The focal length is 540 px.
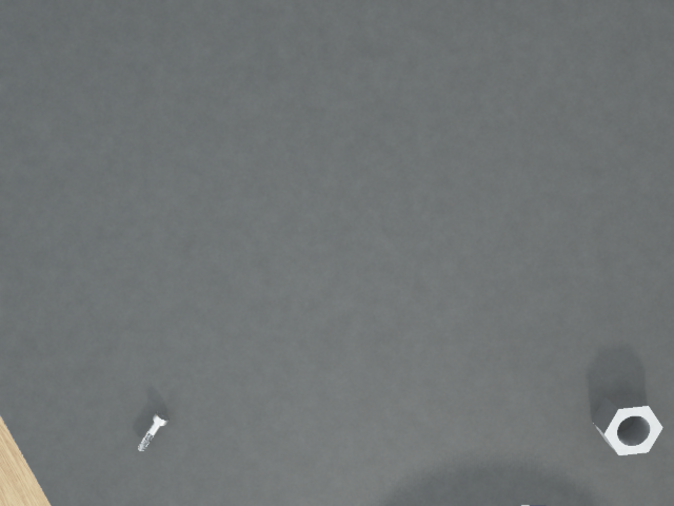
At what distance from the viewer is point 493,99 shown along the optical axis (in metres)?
0.252

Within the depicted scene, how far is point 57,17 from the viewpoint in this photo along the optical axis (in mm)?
241

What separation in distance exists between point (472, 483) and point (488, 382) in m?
0.059

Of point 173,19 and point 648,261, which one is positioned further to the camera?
point 648,261

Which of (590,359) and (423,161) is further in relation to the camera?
(590,359)

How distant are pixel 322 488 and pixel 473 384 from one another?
98mm

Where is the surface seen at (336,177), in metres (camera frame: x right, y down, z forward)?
(0.000, -0.036, 0.258)

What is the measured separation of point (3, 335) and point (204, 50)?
173 mm

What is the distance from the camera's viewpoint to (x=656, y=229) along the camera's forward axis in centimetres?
26.5

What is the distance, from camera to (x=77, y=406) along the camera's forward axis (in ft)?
0.915

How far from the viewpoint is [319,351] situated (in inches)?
10.83

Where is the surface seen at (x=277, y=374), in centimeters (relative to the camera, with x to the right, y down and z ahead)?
(-3.1, 6.2, 27.7)

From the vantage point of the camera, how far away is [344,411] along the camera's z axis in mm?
282

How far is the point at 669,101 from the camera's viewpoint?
9.97 inches

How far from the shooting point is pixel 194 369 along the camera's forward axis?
276 mm

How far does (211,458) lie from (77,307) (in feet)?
0.341
